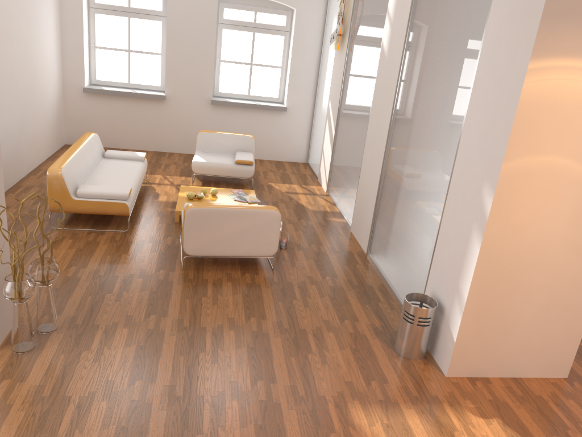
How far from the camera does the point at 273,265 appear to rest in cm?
515

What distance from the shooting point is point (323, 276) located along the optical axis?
16.5 feet

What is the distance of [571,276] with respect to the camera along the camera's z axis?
3538mm

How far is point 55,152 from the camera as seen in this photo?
26.9 ft

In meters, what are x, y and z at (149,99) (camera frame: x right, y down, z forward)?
(-2.43, -2.04, 8.65)

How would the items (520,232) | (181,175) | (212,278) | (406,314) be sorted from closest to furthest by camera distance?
(520,232) → (406,314) → (212,278) → (181,175)

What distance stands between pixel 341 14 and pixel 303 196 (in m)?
2.59

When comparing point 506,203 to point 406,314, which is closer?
point 506,203

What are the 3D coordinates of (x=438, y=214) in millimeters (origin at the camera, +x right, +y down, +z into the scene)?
(1178, -34, 4026)

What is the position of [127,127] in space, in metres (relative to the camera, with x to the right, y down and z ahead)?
(-2.85, -1.59, 8.76)

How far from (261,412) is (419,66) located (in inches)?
128

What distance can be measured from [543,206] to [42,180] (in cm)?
614

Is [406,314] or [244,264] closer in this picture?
[406,314]

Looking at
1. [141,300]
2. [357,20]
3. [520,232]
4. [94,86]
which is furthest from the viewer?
[94,86]

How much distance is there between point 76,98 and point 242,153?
3135 millimetres

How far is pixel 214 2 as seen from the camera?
325 inches

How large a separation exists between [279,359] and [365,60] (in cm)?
405

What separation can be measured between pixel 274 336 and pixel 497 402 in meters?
1.66

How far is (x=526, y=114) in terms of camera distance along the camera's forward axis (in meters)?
3.06

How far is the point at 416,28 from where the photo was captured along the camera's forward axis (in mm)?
4690

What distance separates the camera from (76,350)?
3516 millimetres

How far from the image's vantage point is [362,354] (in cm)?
386
